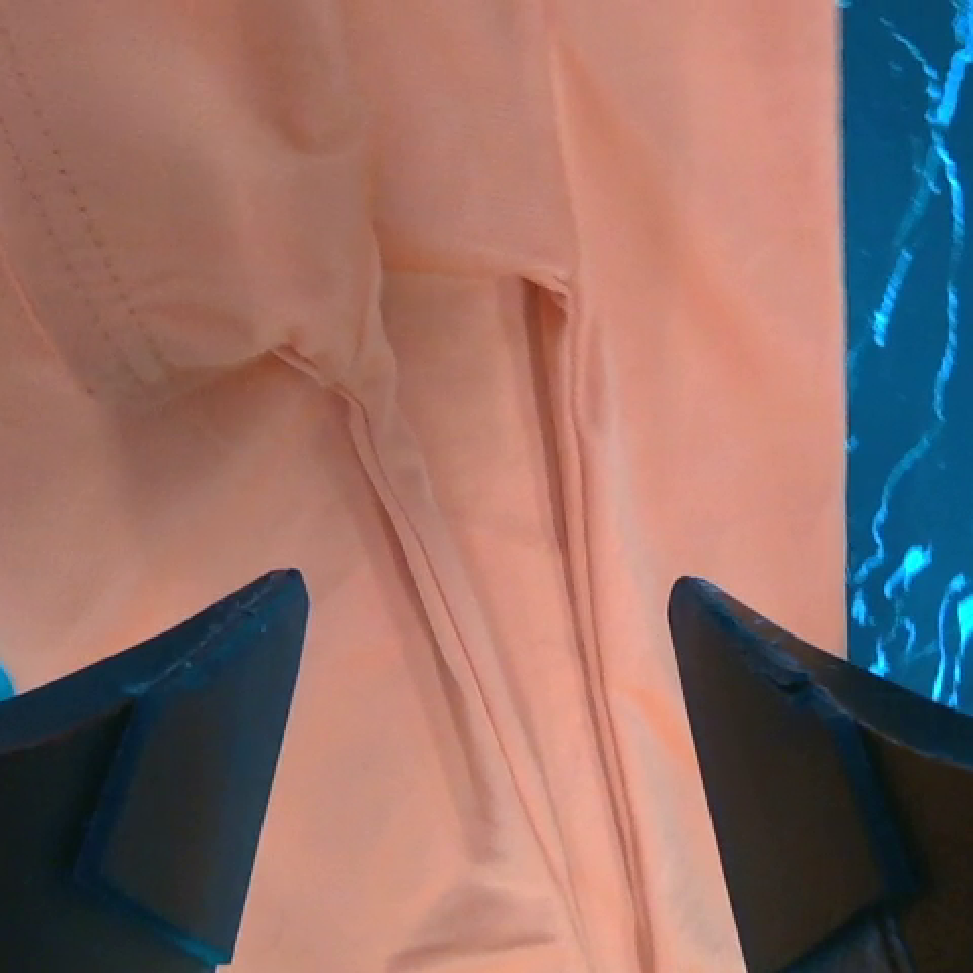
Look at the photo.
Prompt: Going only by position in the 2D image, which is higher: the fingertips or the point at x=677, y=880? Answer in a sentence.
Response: In the 2D image, the fingertips appear higher than the point at x=677, y=880.

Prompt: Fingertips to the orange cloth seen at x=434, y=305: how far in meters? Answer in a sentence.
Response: From the end effector fingertips to the orange cloth it is 0.071 m.

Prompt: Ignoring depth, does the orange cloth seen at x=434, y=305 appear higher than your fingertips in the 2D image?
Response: Yes.

